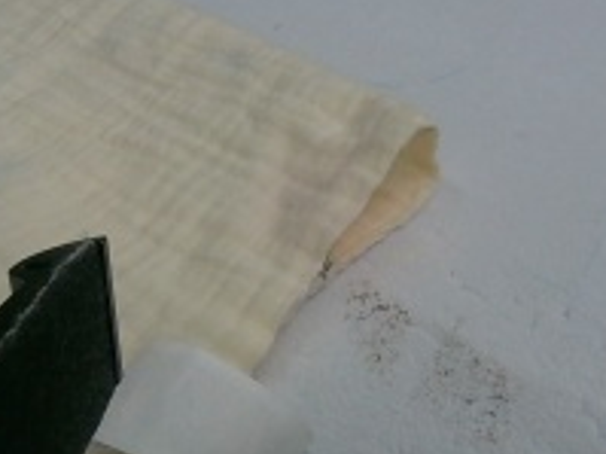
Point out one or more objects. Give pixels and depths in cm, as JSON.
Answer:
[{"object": "small white tag", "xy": [214, 446], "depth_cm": 14.0}]

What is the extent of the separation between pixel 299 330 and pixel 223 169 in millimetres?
65

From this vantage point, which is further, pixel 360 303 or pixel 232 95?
pixel 232 95

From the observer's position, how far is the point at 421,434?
152 millimetres

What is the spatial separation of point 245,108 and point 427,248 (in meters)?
0.079

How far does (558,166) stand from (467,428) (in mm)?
104

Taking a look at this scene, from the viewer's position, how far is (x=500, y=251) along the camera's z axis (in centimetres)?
19.1

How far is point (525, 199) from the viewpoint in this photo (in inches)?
8.12

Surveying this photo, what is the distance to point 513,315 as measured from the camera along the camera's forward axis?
176mm

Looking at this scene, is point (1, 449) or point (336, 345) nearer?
point (1, 449)

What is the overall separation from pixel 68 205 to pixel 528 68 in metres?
0.176

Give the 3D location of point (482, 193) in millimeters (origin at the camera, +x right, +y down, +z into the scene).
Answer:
(57, -10, 208)

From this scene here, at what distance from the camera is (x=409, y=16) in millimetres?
281

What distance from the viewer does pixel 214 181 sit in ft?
0.685

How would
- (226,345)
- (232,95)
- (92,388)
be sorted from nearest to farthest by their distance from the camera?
(92,388) < (226,345) < (232,95)

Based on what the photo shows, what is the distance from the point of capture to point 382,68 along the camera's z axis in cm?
25.5

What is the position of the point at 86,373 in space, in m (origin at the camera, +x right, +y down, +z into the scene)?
(-0.030, 0.020, 0.091)

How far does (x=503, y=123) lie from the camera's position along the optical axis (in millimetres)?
232
